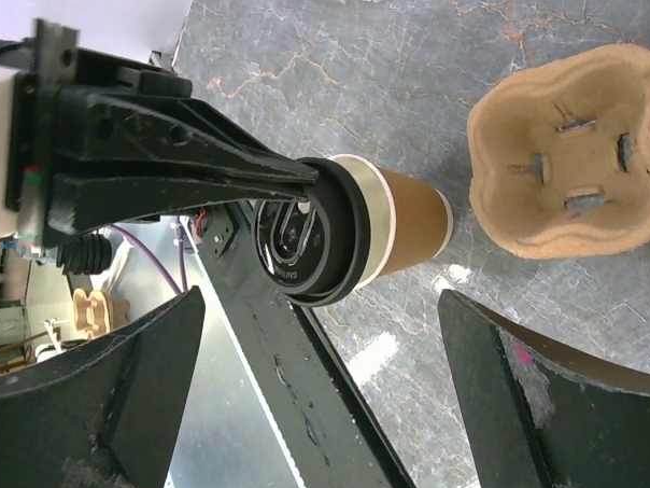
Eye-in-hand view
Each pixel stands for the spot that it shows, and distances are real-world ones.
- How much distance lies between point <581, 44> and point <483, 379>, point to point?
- 23.9 cm
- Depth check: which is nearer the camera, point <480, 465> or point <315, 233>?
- point <480, 465>
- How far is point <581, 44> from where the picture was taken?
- 25.0 cm
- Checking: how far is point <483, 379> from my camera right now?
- 10.9 cm
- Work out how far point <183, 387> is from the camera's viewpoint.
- 12.8 cm
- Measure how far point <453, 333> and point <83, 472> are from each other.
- 10.4 cm
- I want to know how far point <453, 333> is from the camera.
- 13.5 cm
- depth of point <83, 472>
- 7.6 cm
